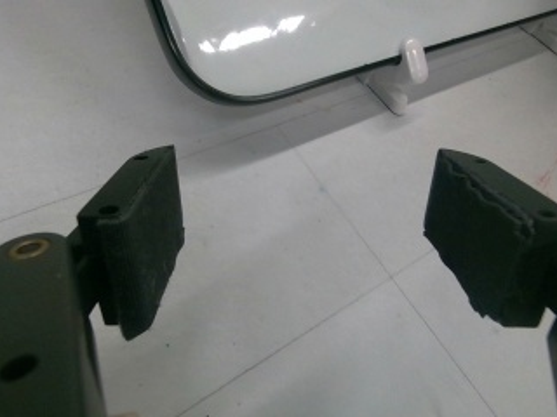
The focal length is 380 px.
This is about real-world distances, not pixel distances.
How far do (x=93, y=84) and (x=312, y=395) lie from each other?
0.560ft

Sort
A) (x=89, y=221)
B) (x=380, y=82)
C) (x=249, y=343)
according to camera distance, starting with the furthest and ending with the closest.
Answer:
1. (x=380, y=82)
2. (x=249, y=343)
3. (x=89, y=221)

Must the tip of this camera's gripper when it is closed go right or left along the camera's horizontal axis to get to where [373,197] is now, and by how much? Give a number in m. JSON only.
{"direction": "right", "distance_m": 0.039}

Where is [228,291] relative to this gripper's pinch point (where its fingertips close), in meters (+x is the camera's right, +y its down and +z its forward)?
(-0.025, 0.036, 0.036)

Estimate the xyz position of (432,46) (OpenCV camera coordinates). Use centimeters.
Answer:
(8.2, -8.6, 19.8)

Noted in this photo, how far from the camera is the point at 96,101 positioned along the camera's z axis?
0.18 metres

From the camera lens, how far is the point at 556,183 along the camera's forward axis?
207mm

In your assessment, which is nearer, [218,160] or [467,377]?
[467,377]

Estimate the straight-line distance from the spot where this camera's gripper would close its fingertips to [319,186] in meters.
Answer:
0.07

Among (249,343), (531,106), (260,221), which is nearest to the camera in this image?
(249,343)

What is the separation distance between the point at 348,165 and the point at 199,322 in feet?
0.34

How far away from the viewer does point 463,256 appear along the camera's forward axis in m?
0.09

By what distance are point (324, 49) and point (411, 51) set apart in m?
0.05

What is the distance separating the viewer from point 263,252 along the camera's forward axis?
15.4 centimetres

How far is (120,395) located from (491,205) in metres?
0.12

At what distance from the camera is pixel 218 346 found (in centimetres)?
13.2

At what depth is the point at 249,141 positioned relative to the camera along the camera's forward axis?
0.601 ft

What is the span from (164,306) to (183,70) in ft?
0.29

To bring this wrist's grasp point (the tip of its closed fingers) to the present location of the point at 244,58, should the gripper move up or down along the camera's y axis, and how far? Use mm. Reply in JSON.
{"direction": "up", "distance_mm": 56}

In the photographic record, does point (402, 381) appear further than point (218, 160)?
No

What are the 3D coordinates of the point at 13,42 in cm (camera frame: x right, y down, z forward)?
(-13.3, -8.3, 18.9)

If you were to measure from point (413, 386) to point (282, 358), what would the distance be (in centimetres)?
4.9

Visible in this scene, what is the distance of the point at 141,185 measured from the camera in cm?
8.6

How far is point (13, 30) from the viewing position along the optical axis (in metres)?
0.19

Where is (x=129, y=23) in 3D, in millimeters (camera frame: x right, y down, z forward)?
(-84, -104, 212)

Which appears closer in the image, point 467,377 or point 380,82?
point 467,377

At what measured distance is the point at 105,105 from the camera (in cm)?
17.9
